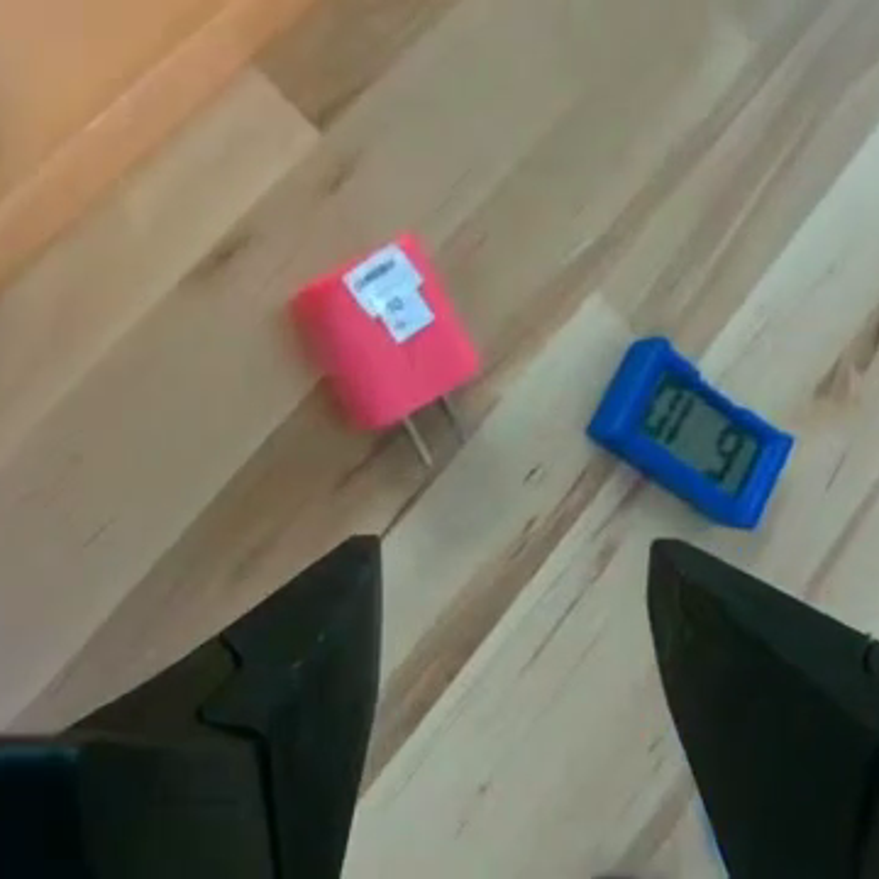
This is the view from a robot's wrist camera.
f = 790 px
gripper lateral delta to the blue clock - right: 0.07 m
end effector to the red plug block axial - 0.09 m
side offset from the fingertips to the red plug block - left: 0.02 m
forward reach from the fingertips to the blue clock - 0.14 m
